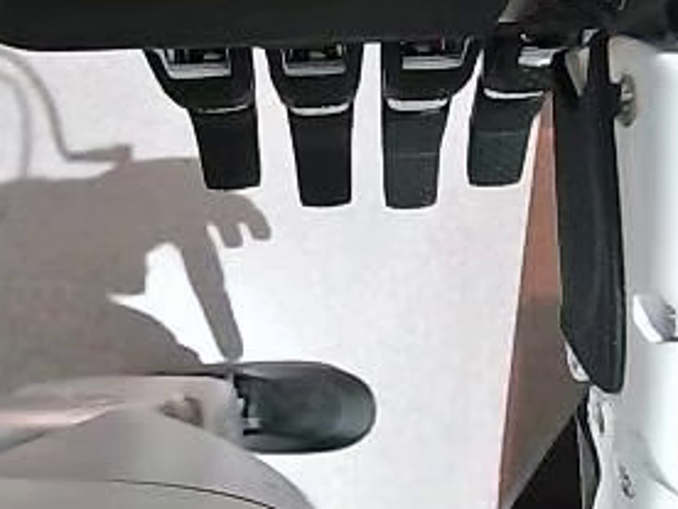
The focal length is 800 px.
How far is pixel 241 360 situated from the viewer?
0.587 m

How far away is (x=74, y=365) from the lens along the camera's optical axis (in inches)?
22.38

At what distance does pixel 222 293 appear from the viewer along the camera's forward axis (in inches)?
23.27

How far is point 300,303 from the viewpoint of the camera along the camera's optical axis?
0.602m

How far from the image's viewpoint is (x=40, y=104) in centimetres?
58.1

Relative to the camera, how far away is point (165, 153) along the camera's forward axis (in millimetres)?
593

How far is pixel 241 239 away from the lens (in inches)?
23.55

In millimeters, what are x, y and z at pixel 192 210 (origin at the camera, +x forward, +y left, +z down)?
(593, 109, -33)

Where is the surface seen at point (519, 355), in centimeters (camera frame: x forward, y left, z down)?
(63.0, -14.4, 8.1)

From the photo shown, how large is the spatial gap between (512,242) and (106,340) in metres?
0.321

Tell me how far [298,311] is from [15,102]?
25.3 cm

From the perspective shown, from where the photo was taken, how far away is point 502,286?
634 millimetres

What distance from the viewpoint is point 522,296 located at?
63.6 cm

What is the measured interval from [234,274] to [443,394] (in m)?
0.186

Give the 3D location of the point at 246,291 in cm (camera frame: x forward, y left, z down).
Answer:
(59.5, 6.9, 2.8)

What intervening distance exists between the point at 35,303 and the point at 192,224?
122 millimetres
